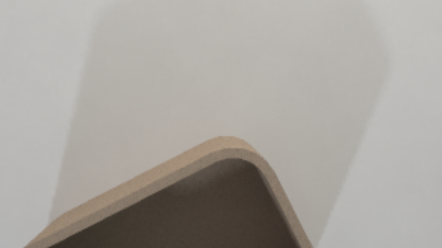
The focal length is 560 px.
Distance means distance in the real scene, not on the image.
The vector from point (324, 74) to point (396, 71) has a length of 4.0cm.
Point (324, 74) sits 30.4cm from the camera.
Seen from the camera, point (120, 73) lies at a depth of 29.9cm.
